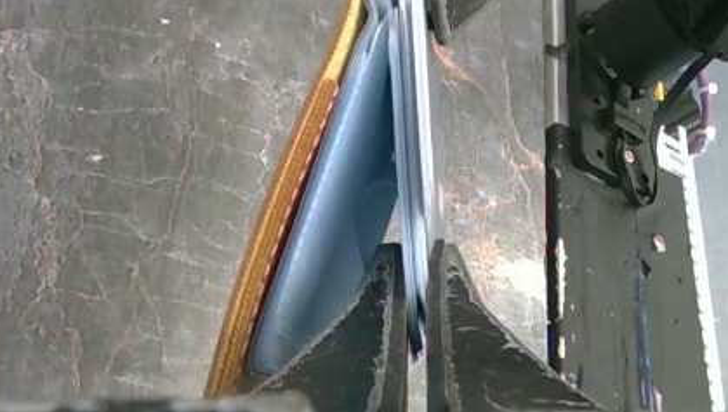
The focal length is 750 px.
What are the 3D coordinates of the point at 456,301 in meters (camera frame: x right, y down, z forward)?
(0.013, 0.014, 0.109)

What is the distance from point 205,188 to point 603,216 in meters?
0.239

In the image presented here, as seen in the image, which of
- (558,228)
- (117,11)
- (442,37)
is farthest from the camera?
(558,228)

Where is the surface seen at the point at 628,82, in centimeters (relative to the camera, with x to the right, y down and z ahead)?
(17.0, -7.9, 46.6)

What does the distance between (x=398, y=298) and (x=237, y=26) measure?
255 millimetres

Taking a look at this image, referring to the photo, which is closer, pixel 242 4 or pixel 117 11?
pixel 117 11

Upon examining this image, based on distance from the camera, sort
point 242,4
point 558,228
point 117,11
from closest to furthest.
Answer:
point 117,11, point 242,4, point 558,228

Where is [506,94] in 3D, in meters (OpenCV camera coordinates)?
(0.083, -0.064, 0.426)

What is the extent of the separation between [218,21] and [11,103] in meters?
0.097

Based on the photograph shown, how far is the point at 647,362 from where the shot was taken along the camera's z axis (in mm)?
397

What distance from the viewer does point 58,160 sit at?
0.906 feet

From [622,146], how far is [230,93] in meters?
0.246

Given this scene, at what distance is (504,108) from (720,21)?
0.128 m

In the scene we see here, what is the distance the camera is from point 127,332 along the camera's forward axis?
0.875 feet

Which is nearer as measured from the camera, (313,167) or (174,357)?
(313,167)

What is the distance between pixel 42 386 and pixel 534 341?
0.218m

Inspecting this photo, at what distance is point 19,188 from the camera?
266mm

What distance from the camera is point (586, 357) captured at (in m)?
0.379

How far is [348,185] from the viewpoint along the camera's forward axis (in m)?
0.137

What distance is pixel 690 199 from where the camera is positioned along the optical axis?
48.4cm

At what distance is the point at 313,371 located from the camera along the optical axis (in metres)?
0.087

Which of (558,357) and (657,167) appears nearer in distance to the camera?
(558,357)

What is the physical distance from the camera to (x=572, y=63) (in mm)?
461
